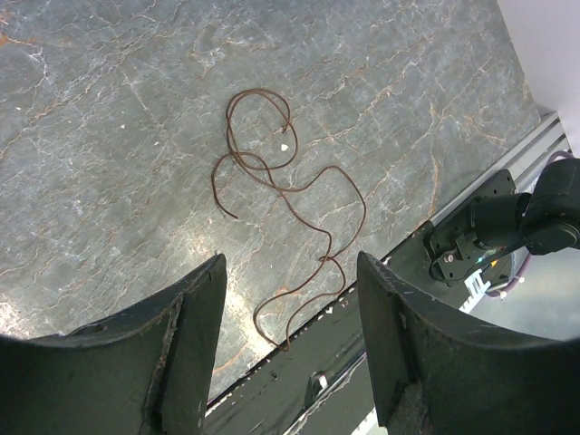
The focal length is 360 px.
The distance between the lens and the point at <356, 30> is 388 mm.
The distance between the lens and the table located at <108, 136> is 258 mm.
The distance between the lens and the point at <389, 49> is 411 mm.
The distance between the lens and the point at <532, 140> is 550 mm.
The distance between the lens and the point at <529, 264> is 498 mm.
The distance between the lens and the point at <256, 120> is 318 mm.
